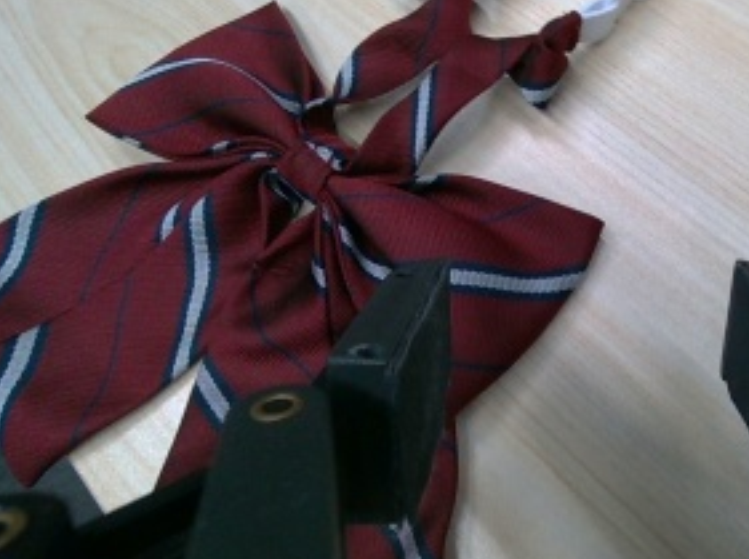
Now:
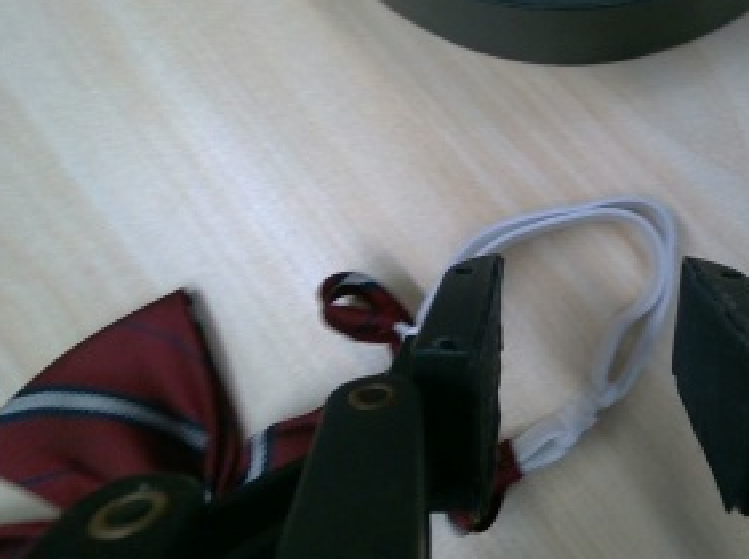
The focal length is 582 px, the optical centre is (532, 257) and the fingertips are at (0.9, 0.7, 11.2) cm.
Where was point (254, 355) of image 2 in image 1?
[336, 42]
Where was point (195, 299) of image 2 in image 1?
[284, 16]
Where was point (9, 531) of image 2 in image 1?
[124, 177]
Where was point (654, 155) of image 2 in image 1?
out of view
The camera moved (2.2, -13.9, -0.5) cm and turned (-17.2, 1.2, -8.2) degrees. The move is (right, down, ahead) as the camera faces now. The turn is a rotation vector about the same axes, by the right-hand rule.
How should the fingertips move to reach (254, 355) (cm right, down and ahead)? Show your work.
In image 1: (336, 42)
Lens distortion: small
Without the rotation = (336, 42) rotated by (17.2, -1.2, 8.2) degrees = (337, -226)
Shift in y = -226 - 355 = -581 px
Pixels from centre = -226 - 257 = -483 px
Depth = (focal length × move down - pixels from centre × move ahead) / shift = (582 × (-13.9) - (-483) × (-0.5)) / (-581) = (-8089.8 - 241.5) / (-581) = -8331.3 / (-581) = 14.3 cm
Right of the camera = (x - centre x) × depth / focal length = (254 - 532) × 14.3 / 582 = -6.8 cm
Down from the camera = (y - centre y) × depth / focal length = (355 - 257) × 14.3 / 582 = 2.4 cm
Offset = (right, down, depth) - fingertips = (-6.8, 2.4, 14.3) - (0.9, 0.7, 11.2) = (-7.7, 1.7, 3.1) cm
Would the fingertips close on that exact spot? no
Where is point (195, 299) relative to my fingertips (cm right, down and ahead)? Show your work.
In image 1: (284, 16)
Lens distortion: small
Without the rotation = (284, 16) rotated by (17.2, -1.2, 8.2) degrees = (274, -275)
Shift in y = -275 - 299 = -574 px
Pixels from centre = -275 - 257 = -532 px
Depth = (focal length × move down - pixels from centre × move ahead) / shift = (582 × (-13.9) - (-532) × (-0.5)) / (-574) = (-8089.8 - 266) / (-574) = -8355.8 / (-574) = 14.6 cm
Right of the camera = (x - centre x) × depth / focal length = (195 - 532) × 14.6 / 582 = -8.5 cm
Down from the camera = (y - centre y) × depth / focal length = (299 - 257) × 14.6 / 582 = 1.1 cm
Offset = (right, down, depth) - fingertips = (-8.5, 1.1, 14.6) - (0.9, 0.7, 11.2) = (-9.4, 0.4, 3.4) cm
Would the fingertips close on that exact spot? no
